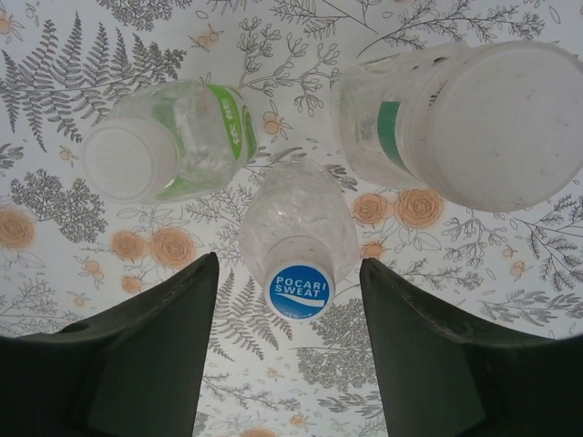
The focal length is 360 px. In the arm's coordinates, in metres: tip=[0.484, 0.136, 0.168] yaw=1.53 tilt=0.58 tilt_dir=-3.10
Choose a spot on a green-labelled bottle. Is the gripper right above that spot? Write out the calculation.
Green-labelled bottle: pixel (205, 137)
Where the gripper would land: (289, 263)
Offset right in the image ≈ -0.044 m
Offset up in the image ≈ 0.048 m
Image right, in the arm's axes = (cos(yaw), sin(yaw)) = (cos(1.53), sin(1.53)) = (0.041, 0.999)
Image up, in the arm's axes = (-sin(yaw), cos(yaw)) = (-0.999, 0.041)
Move = offset right · image right + offset up · image up = -0.044 · (0.041, 0.999) + 0.048 · (-0.999, 0.041) = (-0.050, -0.042) m
Target = tip + move = (0.484, 0.136) + (-0.050, -0.042) = (0.434, 0.094) m
Length of the move = √((-0.050)² + (-0.042)²) = 0.065 m
Lined up (within 0.02 m)? 0.065 ≥ 0.02, so no
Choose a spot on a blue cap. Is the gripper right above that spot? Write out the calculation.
Blue cap: pixel (299, 289)
Where the gripper would land: (289, 263)
Offset right in the image ≈ 0.004 m
Offset up in the image ≈ -0.007 m
Image right, in the arm's axes = (cos(yaw), sin(yaw)) = (cos(1.53), sin(1.53)) = (0.041, 0.999)
Image up, in the arm's axes = (-sin(yaw), cos(yaw)) = (-0.999, 0.041)
Move = offset right · image right + offset up · image up = 0.004 · (0.041, 0.999) + (-0.007) · (-0.999, 0.041) = (0.007, 0.004) m
Target = tip + move = (0.484, 0.136) + (0.007, 0.004) = (0.491, 0.140) m
Length of the move = √(0.007² + 0.004²) = 0.008 m
Lined up (within 0.02 m)? 0.008 < 0.02, so yes
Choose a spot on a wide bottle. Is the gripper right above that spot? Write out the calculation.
Wide bottle: pixel (383, 118)
Where the gripper would land: (289, 263)
Offset right in the image ≈ 0.034 m
Offset up in the image ≈ 0.057 m
Image right, in the arm's axes = (cos(yaw), sin(yaw)) = (cos(1.53), sin(1.53)) = (0.041, 0.999)
Image up, in the arm's axes = (-sin(yaw), cos(yaw)) = (-0.999, 0.041)
Move = offset right · image right + offset up · image up = 0.034 · (0.041, 0.999) + 0.057 · (-0.999, 0.041) = (-0.056, 0.036) m
Target = tip + move = (0.484, 0.136) + (-0.056, 0.036) = (0.428, 0.172) m
Length of the move = √((-0.056)² + 0.036²) = 0.067 m
Lined up (within 0.02 m)? 0.067 ≥ 0.02, so no
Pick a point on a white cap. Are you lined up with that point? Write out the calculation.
White cap: pixel (126, 159)
Where the gripper would land: (289, 263)
Offset right in the image ≈ -0.060 m
Offset up in the image ≈ 0.043 m
Image right, in the arm's axes = (cos(yaw), sin(yaw)) = (cos(1.53), sin(1.53)) = (0.041, 0.999)
Image up, in the arm's axes = (-sin(yaw), cos(yaw)) = (-0.999, 0.041)
Move = offset right · image right + offset up · image up = -0.060 · (0.041, 0.999) + 0.043 · (-0.999, 0.041) = (-0.045, -0.058) m
Target = tip + move = (0.484, 0.136) + (-0.045, -0.058) = (0.439, 0.078) m
Length of the move = √((-0.045)² + (-0.058)²) = 0.073 m
Lined up (within 0.02 m)? 0.073 ≥ 0.02, so no
